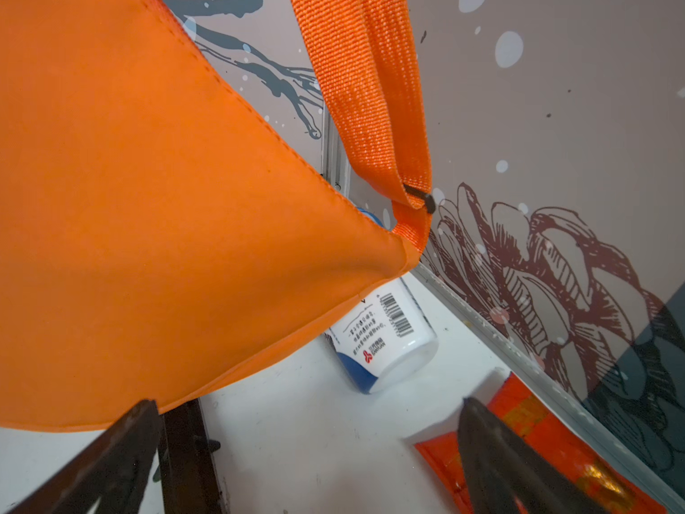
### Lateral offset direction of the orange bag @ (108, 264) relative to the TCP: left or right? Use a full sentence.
Relative to the end effector, the orange bag @ (108, 264) falls on the left.

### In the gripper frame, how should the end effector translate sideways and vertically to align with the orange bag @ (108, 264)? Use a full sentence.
To line the gripper up with the orange bag @ (108, 264) in its own frame, it should move 7.1 centimetres left and 3.4 centimetres up.

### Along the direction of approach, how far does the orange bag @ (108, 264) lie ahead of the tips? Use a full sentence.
The approach depth from the fingertips to the orange bag @ (108, 264) is about 2.9 centimetres.

